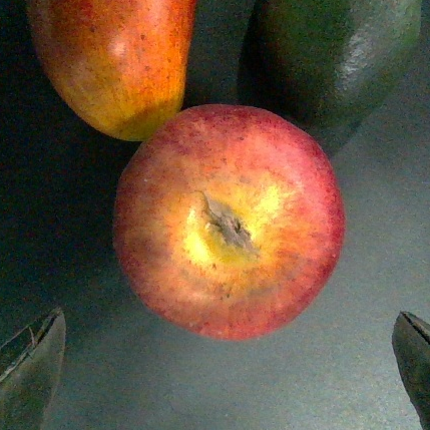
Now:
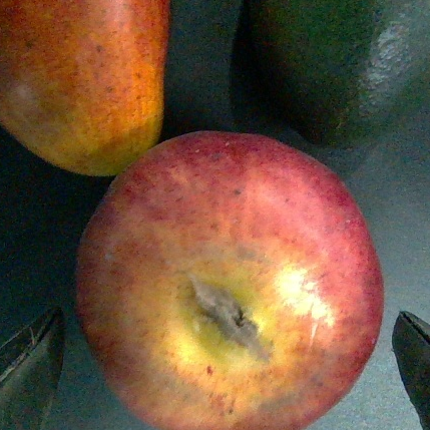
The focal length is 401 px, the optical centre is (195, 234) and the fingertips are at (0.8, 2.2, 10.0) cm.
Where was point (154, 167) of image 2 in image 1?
[182, 122]
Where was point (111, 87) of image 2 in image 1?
[149, 67]
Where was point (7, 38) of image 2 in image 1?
[76, 23]
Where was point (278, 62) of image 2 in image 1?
[276, 57]
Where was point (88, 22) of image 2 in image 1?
[136, 16]
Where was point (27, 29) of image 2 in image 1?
[91, 18]
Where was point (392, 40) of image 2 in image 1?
[359, 42]
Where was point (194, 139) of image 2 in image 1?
[211, 107]
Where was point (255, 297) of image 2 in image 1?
[250, 212]
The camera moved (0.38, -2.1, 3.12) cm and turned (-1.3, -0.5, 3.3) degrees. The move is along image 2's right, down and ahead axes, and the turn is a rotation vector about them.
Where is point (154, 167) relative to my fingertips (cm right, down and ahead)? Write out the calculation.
Same point in image 1: (182, 122)
Lens distortion: small
Corrected for the turn = (182, 122) rotated by (1.3, 0.5, -3.3) degrees = (179, 113)
Parallax in y = 113 − 167 = -54 px
Pixels from centre = 113 − 234 = -121 px
Depth = (focal length × move down − pixels from centre × move ahead) / parallax = (401 × (-2.1) − (-121) × 3.12) / (-54) = (-842.1 − (-377.52)) / (-54) = -464.58 / (-54) = 8.6 cm
Right of the camera = (x − centre x) × depth / focal length = (154 − 195) × 8.6 / 401 = -0.9 cm
Down from the camera = (y − centre y) × depth / focal length = (167 − 234) × 8.6 / 401 = -1.4 cm
Offset = (right, down, depth) − fingertips = (-0.9, -1.4, 8.6) − (0.8, 2.2, 10.0) = (-1.7, -3.6, -1.4) cm
If I closed now, would that point be between the fingertips? no
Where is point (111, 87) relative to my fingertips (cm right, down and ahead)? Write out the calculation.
Same point in image 1: (149, 67)
Lens distortion: small
Corrected for the turn = (149, 67) rotated by (1.3, 0.5, -3.3) degrees = (142, 59)
Parallax in x = 142 − 111 = 31 px
Pixels from centre = 142 − 195 = -53 px
Depth = (focal length × move right − pixels from centre × move ahead) / parallax = (401 × 0.38 − (-53) × 3.12) / 31 = (152.38 − (-165.36)) / 31 = 317.74 / 31 = 10.2 cm
Right of the camera = (x − centre x) × depth / focal length = (111 − 195) × 10.2 / 401 = -2.1 cm
Down from the camera = (y − centre y) × depth / focal length = (87 − 234) × 10.2 / 401 = -3.7 cm
Offset = (right, down, depth) − fingertips = (-2.1, -3.7, 10.2) − (0.8, 2.2, 10.0) = (-2.9, -5.9, 0.2) cm
If I closed now, would that point be between the fingertips? no
